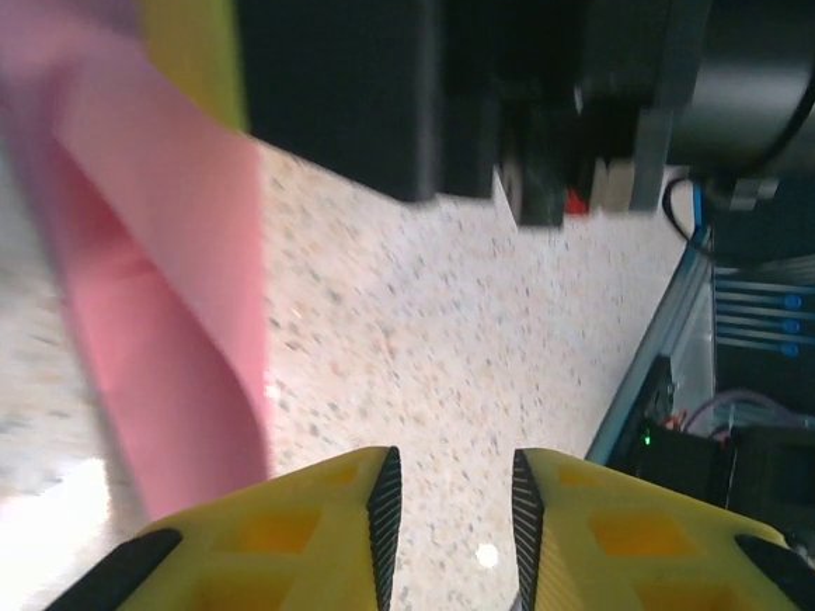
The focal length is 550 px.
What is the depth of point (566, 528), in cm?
6.3
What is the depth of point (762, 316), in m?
0.672
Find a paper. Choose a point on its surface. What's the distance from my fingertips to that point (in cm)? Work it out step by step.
Where the fingertips would meet: at (456, 474), depth: about 9.3 cm
Paper: at (169, 302), depth: about 13.4 cm
Forward = object depth - fingertip depth = 13.4 - 9.3 = 4.1 cm
Right of the fingertips: about -7.0 cm
Down from the fingertips: about -2.7 cm
Distance = sqrt(forward^2 + right^2 + down^2) = sqrt(4.1^2 + (-7.0)^2 + (-2.7)^2) = 8.5 cm
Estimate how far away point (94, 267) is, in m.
0.120
